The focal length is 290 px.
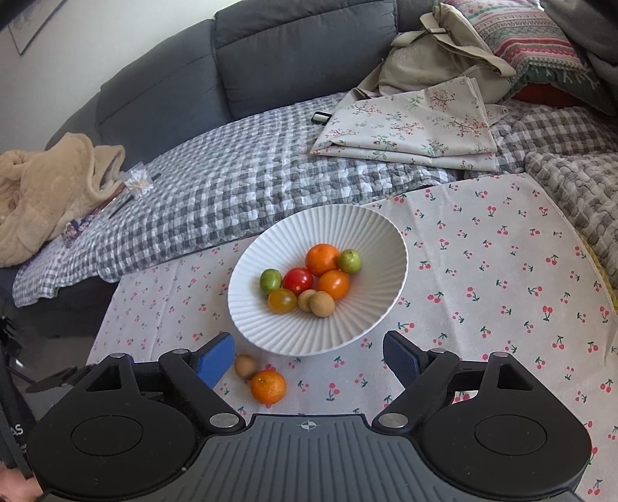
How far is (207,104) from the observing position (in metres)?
0.81

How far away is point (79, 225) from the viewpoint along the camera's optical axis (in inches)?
30.69

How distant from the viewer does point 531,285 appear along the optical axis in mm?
248

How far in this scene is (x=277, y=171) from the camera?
47.8 cm

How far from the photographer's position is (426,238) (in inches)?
13.82

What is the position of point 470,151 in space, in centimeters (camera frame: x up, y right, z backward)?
(17.8, 24.6, -36.6)

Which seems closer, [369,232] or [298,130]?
[369,232]

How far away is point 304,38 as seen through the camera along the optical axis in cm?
64.3

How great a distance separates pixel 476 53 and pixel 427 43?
0.548ft

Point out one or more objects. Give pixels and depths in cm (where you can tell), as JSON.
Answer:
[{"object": "folded floral cloth", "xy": [410, 124], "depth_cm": 45.3}, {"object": "red tomato", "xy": [297, 281], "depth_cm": 33.2}, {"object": "white ribbed bowl", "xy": [309, 332], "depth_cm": 29.3}, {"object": "brown fruit", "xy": [245, 366], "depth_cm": 29.6}, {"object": "beige blanket", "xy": [46, 189]}, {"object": "orange mandarin", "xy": [321, 259], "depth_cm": 33.5}]

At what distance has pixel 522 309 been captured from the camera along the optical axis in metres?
0.24

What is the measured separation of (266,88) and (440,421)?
914mm

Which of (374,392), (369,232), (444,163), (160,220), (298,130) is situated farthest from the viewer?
(298,130)

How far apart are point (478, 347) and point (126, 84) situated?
4.358 feet

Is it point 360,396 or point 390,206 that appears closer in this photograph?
point 360,396

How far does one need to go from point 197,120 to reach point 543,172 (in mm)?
963

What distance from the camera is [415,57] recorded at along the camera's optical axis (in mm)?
512

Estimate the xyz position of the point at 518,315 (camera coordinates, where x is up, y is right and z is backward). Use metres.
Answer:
(-0.050, 0.216, -0.239)
